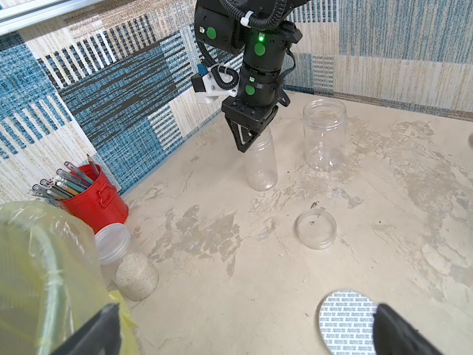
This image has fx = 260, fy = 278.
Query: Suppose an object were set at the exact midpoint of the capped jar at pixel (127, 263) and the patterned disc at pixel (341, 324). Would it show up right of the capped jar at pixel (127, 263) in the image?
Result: yes
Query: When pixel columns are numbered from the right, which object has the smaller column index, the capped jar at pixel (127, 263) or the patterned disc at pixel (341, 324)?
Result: the patterned disc
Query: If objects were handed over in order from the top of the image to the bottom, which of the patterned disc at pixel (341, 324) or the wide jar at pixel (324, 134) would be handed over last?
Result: the patterned disc
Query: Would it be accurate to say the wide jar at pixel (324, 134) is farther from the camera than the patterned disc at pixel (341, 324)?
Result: yes
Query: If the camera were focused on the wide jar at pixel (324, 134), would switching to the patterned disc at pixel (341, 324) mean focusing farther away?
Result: no
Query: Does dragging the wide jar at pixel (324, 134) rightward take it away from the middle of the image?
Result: yes
